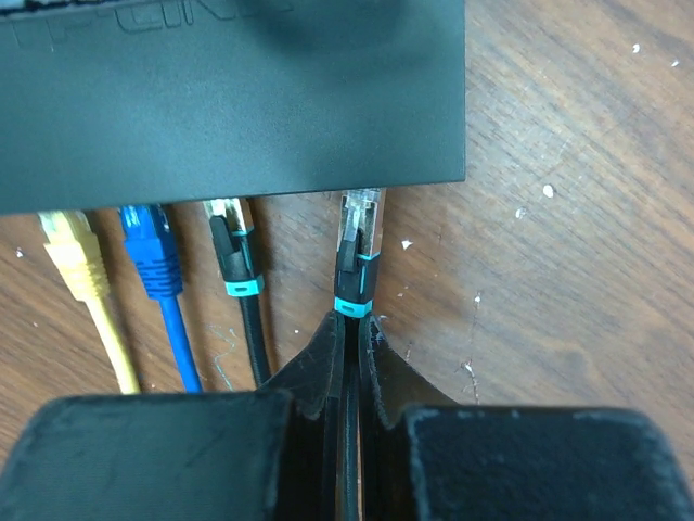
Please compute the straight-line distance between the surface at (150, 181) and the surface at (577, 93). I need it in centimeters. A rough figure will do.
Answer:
13 cm.
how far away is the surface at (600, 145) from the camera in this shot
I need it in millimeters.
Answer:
128 mm.
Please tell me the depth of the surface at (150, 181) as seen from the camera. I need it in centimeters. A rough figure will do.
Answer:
12 cm.
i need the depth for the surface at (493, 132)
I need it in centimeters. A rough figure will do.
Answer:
13 cm.
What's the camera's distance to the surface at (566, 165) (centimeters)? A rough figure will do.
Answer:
13 cm.
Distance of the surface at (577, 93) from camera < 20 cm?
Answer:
Yes.
